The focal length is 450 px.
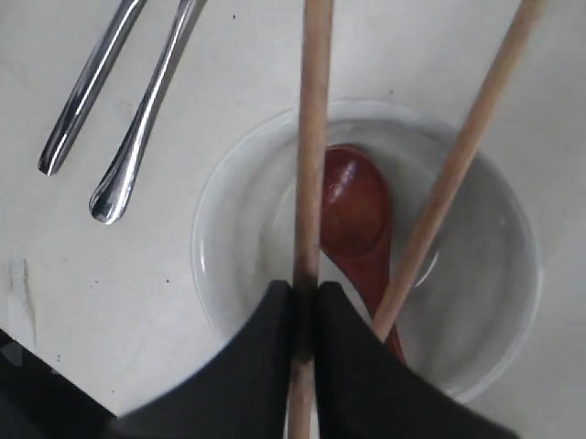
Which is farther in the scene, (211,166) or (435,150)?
(211,166)

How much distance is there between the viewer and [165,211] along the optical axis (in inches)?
9.56

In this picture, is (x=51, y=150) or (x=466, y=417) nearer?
(x=466, y=417)

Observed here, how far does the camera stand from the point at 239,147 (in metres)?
0.17

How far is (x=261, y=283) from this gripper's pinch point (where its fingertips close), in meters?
0.10

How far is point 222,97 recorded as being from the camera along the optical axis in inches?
8.74

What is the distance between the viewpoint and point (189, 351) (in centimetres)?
25.9

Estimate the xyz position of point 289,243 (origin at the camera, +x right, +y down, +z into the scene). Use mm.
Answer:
(-1, 21, 221)

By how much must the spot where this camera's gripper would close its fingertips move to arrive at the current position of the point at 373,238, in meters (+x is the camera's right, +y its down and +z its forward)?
(0.033, -0.018, 0.072)

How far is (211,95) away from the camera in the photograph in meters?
0.22

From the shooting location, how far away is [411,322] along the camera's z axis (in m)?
0.21

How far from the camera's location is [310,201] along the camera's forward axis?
0.11 m

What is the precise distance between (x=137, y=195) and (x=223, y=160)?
0.09m

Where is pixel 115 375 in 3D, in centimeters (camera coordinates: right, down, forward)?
(-10.7, 10.5, 27.6)

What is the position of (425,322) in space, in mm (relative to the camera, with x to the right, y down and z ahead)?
(60, 54, 203)

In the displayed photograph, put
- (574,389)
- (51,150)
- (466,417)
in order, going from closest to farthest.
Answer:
(466,417) < (574,389) < (51,150)

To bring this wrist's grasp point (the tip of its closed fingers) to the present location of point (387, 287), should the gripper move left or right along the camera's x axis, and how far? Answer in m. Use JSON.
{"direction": "right", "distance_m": 0.038}

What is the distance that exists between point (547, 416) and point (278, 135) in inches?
7.31

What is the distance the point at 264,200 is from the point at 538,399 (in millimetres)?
161

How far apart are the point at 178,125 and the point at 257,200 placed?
6.3 centimetres

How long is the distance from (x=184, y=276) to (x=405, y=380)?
0.19 meters

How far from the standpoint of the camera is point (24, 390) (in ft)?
1.15

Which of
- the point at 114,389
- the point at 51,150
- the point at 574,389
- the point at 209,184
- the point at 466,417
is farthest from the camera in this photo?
the point at 114,389

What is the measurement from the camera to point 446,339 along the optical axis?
188mm

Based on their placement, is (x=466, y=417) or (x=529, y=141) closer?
(x=466, y=417)

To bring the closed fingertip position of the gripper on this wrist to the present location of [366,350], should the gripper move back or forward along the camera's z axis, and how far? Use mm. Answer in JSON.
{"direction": "back", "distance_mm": 38}
